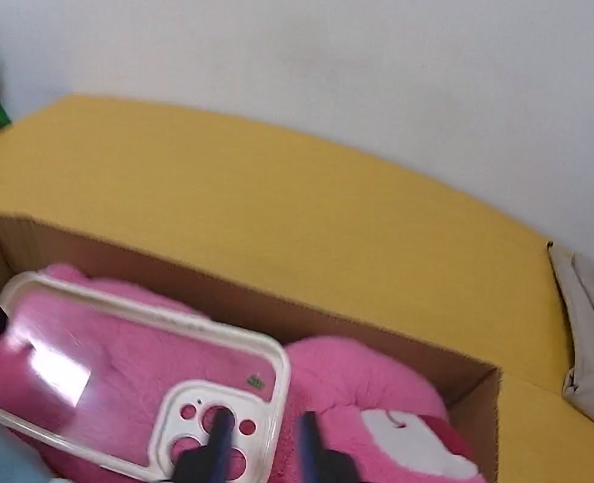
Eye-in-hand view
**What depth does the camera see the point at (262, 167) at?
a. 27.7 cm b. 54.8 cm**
b. 54.8 cm

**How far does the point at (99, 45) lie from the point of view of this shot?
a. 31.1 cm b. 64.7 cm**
b. 64.7 cm

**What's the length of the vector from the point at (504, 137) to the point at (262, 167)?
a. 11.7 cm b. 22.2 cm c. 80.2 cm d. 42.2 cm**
d. 42.2 cm

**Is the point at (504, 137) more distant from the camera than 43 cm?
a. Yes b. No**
a. Yes

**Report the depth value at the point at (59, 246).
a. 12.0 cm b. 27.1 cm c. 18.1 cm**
b. 27.1 cm

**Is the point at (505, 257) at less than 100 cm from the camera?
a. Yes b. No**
a. Yes

